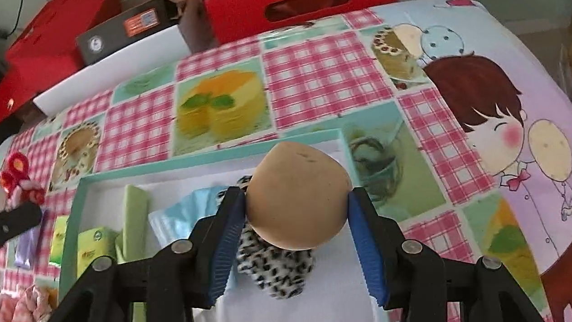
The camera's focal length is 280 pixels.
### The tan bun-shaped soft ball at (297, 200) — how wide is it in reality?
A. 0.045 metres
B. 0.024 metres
A.

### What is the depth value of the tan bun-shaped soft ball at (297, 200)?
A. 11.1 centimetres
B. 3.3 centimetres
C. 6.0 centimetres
A.

